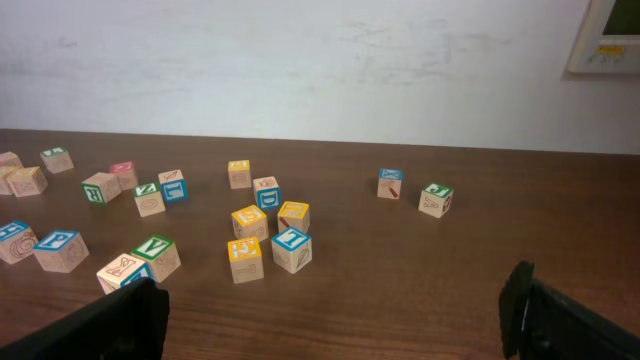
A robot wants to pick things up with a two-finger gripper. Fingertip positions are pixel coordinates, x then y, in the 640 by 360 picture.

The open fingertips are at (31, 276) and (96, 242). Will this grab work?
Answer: Yes

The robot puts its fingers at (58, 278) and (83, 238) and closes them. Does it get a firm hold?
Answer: Yes

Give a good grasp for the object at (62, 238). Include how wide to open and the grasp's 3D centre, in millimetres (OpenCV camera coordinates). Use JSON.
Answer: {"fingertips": [[19, 280], [102, 237]], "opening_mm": 78, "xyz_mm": [-270, 84, 344]}

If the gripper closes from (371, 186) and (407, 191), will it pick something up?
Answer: Yes

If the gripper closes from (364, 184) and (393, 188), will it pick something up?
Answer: No

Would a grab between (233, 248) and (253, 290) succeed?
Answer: Yes

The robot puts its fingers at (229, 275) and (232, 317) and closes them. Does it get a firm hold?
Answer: No

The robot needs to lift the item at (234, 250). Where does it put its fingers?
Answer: [[224, 272], [268, 266]]

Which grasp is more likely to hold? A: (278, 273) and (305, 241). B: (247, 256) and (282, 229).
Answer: A

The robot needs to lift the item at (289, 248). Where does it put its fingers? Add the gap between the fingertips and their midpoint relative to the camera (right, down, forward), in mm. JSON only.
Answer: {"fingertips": [[273, 274], [318, 246]], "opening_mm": 61, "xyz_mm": [-21, 85, 340]}

